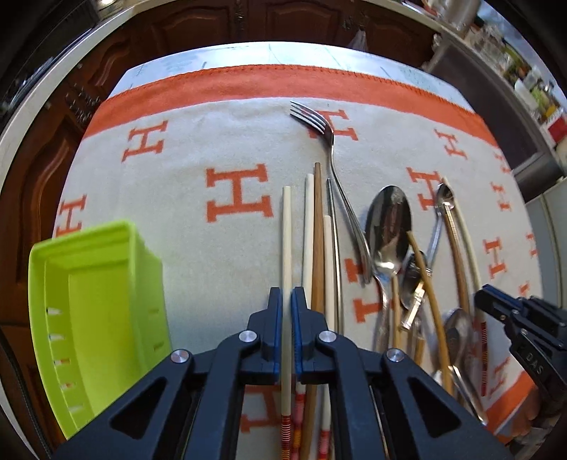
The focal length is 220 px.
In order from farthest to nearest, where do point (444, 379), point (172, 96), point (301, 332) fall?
point (172, 96) → point (444, 379) → point (301, 332)

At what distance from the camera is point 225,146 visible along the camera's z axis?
16.3 centimetres

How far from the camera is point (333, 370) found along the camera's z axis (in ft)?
0.20

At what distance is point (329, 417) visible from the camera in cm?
11.1

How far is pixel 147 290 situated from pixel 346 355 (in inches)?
4.06

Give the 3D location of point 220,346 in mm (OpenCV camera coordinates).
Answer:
(-22, 38, 68)

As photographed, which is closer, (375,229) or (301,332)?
(301,332)

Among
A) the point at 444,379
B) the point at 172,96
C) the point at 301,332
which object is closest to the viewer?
the point at 301,332

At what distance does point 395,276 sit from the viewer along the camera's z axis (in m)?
0.14

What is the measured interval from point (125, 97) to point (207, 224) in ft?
0.78

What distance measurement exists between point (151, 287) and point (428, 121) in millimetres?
335

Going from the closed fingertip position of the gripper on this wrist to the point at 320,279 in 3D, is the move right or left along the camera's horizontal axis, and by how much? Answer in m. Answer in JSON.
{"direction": "right", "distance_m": 0.025}

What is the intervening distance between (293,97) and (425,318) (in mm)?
237

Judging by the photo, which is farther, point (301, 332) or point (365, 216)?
point (365, 216)

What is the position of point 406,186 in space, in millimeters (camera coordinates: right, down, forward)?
(111, -47, 166)

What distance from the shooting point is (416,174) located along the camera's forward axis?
172mm

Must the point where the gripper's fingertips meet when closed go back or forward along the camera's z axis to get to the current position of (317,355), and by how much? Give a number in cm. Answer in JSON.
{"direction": "back", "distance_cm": 6.1}

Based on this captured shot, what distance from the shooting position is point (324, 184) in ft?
0.52

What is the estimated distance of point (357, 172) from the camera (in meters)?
0.17

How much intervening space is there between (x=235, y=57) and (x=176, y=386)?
34.2 centimetres

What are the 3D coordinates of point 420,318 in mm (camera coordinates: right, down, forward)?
(106, 61, 134)

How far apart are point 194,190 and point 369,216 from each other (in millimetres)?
126

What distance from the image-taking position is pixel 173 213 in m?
0.14

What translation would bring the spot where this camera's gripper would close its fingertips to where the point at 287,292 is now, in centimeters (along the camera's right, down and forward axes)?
(0.4, -0.2, 0.4)

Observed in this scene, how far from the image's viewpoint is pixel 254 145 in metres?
0.17

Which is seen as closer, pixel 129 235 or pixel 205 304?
pixel 129 235

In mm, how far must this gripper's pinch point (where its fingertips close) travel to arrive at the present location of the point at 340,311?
40
